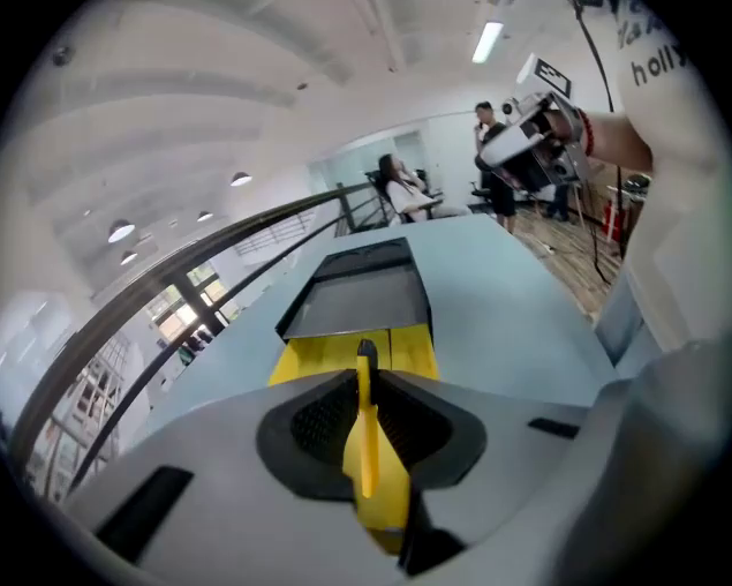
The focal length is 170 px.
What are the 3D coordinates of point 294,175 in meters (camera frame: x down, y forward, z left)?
(-3.549, 4.444, 2.189)

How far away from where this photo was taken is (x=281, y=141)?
3.484 m

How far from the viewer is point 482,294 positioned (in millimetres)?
272

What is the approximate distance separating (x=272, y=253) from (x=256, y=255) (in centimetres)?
80.9

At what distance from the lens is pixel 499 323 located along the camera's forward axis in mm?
215

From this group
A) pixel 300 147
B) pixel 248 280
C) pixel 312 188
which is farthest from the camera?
pixel 312 188

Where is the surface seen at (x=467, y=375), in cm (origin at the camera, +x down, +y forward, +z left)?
(9.7, 17.6, -11.8)

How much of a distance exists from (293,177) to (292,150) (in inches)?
32.68

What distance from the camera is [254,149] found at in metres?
3.572

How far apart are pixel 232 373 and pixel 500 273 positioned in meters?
0.578

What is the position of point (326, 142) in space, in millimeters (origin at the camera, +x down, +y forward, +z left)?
(-3923, 3592, 1038)

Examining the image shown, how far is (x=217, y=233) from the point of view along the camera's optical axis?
518 mm

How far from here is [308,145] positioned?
3664mm

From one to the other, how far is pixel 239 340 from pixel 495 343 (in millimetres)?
520

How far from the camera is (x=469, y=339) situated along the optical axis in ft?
0.697

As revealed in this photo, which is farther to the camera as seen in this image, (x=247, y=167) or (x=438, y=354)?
(x=247, y=167)

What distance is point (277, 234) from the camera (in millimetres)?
5438

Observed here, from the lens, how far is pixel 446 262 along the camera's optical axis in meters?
0.393

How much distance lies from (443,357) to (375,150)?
608.8 centimetres

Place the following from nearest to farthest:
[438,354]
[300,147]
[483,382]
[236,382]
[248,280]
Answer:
[483,382], [438,354], [236,382], [248,280], [300,147]

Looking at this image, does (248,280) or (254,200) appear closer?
(248,280)

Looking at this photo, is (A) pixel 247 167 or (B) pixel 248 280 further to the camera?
(A) pixel 247 167

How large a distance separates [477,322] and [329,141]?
5299 mm
